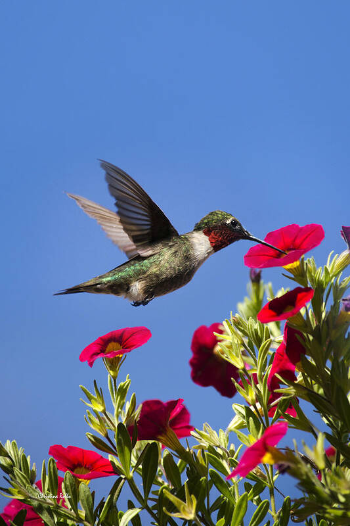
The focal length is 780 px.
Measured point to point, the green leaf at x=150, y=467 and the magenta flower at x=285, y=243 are 0.086 m apart.
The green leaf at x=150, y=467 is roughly 0.005 m across.
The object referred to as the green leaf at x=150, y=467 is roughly 0.019 m long.
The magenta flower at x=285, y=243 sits 0.262 m from the camera.
